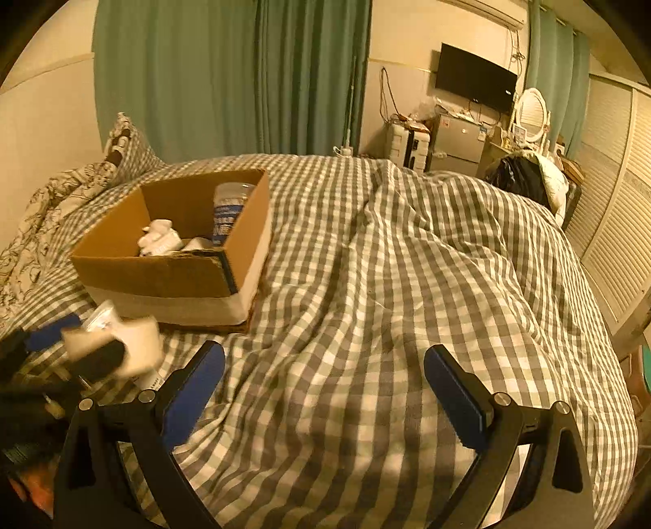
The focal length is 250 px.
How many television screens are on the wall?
There is one television screen on the wall.

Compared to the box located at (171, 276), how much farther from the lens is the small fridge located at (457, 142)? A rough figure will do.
around 126 centimetres

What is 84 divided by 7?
12

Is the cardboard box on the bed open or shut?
The cardboard box is open at the top.

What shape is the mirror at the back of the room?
The mirror is oval.

